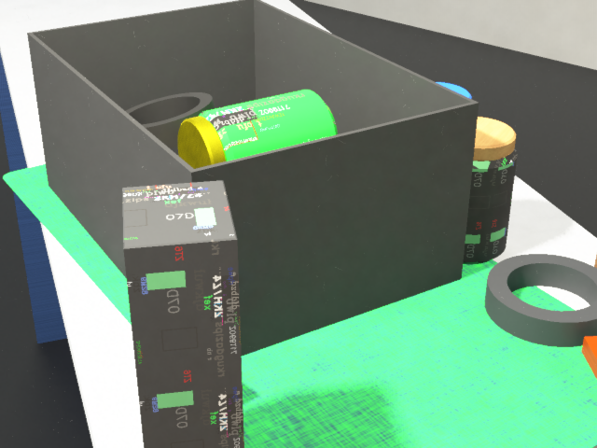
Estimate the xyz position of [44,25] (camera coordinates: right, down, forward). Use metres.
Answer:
(-0.419, -0.327, 1.542)

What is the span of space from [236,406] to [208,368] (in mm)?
34

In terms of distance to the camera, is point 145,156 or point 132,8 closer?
point 145,156

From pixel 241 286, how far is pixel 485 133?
0.901 ft

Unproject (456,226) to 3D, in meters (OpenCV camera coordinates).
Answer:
(0.138, 0.002, 0.815)

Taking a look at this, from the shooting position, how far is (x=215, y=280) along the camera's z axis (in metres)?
0.512

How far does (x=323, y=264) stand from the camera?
750 mm

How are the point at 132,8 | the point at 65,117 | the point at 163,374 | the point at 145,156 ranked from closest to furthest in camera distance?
the point at 163,374
the point at 145,156
the point at 65,117
the point at 132,8

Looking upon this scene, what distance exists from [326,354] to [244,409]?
0.092 metres

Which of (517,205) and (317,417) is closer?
(317,417)

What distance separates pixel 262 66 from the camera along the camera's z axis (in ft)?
3.507

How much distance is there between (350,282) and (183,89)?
379 millimetres

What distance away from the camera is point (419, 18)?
171.78 inches

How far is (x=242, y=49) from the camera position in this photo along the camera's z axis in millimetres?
1066

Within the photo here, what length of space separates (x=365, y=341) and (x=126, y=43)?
0.435 m

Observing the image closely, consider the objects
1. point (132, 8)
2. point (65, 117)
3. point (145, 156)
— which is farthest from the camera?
point (132, 8)

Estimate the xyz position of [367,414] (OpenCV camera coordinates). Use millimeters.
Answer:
(51, 139, 682)

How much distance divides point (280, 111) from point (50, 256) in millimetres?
261

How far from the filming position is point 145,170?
0.730 meters

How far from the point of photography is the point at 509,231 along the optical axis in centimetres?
92.8

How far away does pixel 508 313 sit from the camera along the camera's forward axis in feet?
2.512

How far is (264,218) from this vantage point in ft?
2.293
